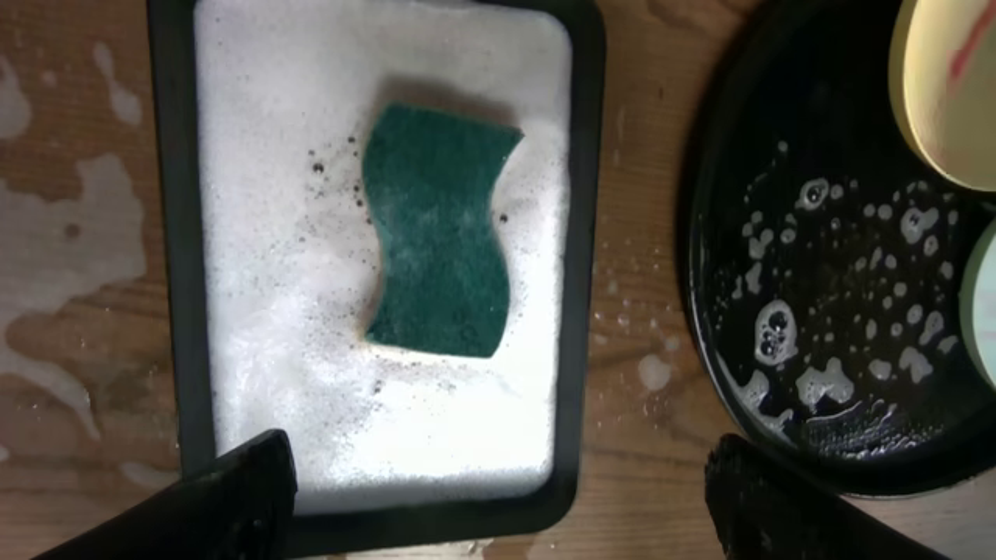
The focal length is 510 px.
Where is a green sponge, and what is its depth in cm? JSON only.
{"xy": [439, 231], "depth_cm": 23.4}
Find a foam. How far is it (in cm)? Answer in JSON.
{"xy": [280, 185], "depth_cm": 23.3}
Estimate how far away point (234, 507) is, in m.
0.075
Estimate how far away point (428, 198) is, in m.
0.231
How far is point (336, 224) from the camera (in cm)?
24.1
